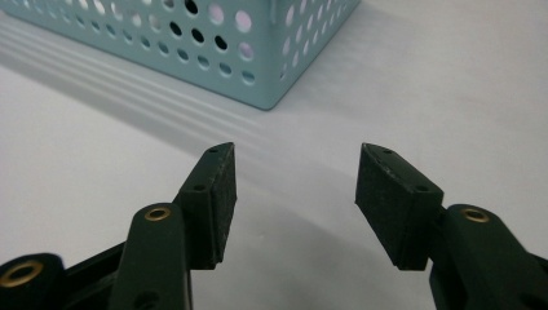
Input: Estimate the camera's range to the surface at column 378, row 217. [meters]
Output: That's 0.088m.
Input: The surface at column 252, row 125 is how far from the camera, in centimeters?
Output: About 16.5cm.
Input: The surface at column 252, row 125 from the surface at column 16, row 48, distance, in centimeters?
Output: Around 19.9cm, point to point.
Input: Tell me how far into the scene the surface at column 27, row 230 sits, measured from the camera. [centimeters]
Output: It's roughly 12.3cm from the lens.
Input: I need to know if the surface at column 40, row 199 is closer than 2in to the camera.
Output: No.
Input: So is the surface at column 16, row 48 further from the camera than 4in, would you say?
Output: Yes.
